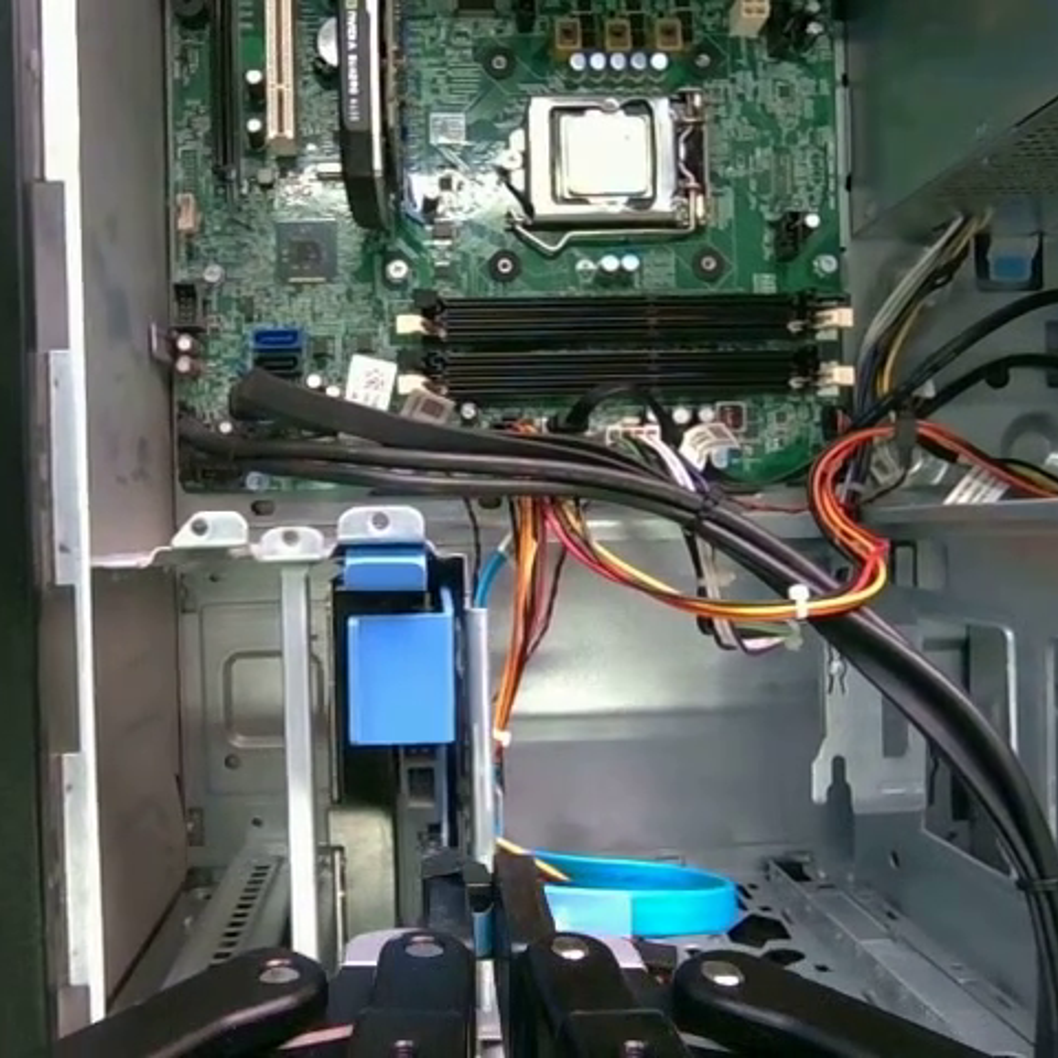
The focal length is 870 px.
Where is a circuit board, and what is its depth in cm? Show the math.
Location: (270, 247)
Endpoints: (173, 215), (838, 193)
Span in the image = √((838 − 173)² + (215 − 193)²) = 665 px
Real span ≈ 24.4 cm
Depth = focal length × real span / span in the image = 870 × 24.4 / 665 = 31.9 cm
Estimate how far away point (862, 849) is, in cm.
32.0
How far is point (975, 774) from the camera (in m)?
0.21
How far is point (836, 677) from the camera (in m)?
0.28
